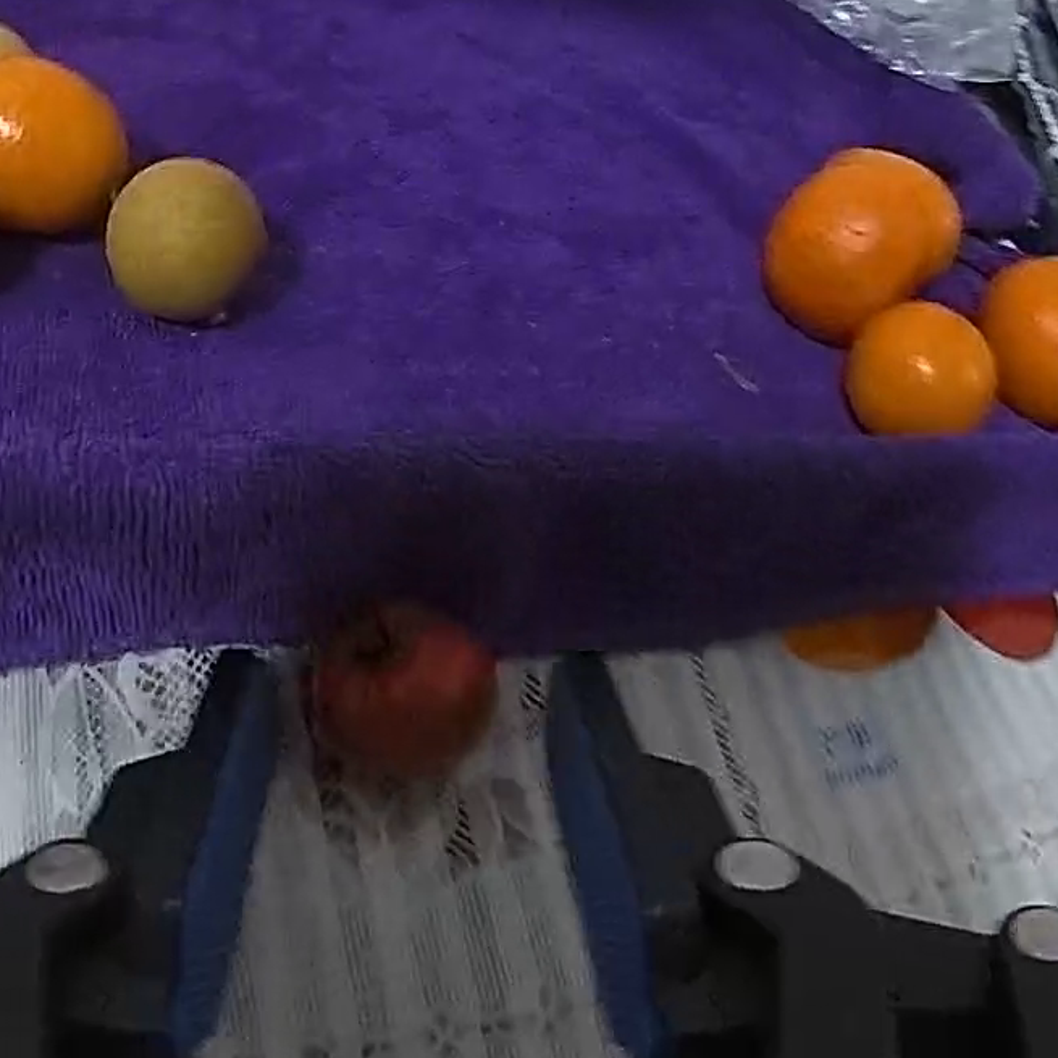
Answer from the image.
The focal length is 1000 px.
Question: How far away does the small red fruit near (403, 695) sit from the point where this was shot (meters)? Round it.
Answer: 0.12m.

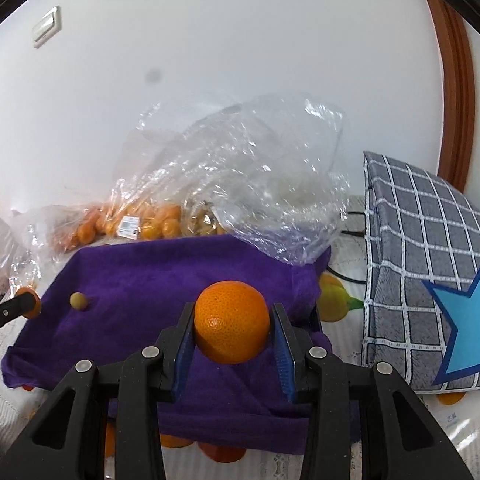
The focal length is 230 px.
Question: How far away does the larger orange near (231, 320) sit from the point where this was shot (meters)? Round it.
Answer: 0.09m.

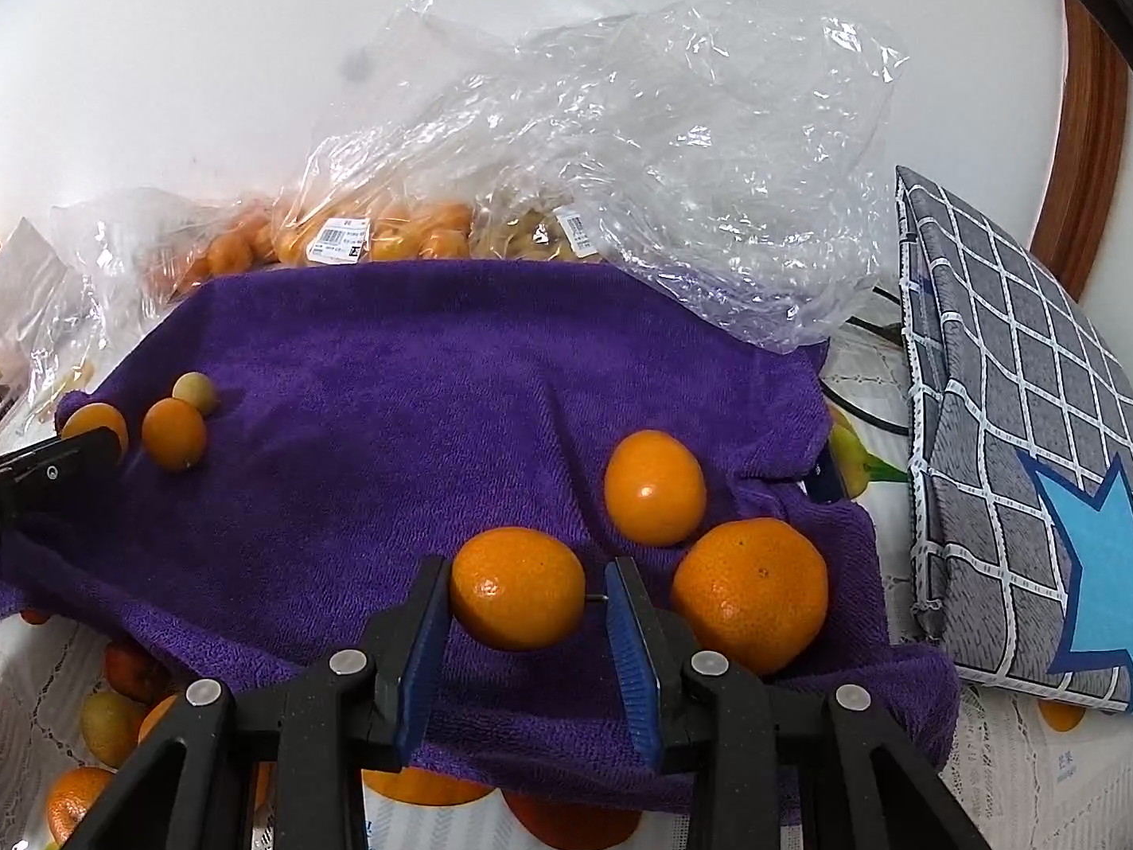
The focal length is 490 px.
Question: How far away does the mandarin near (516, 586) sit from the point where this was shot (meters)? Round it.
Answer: 0.10m.

